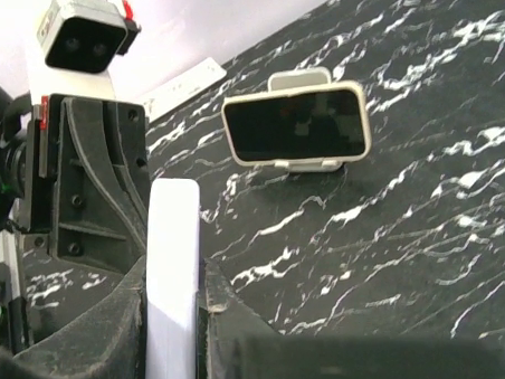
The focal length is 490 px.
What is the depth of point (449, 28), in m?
0.59
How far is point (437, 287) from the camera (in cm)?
37.9
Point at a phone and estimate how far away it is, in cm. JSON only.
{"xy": [302, 124], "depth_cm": 48.0}
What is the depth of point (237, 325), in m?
0.09
